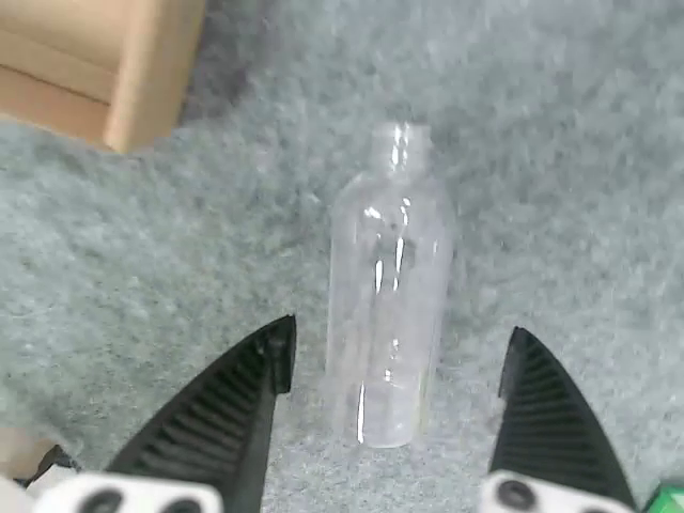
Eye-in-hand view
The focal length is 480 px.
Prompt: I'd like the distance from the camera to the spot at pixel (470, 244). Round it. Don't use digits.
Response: nineteen centimetres

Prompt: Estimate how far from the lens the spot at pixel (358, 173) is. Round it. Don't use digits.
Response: eighteen centimetres

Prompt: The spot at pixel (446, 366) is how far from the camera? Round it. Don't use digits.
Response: twenty-one centimetres

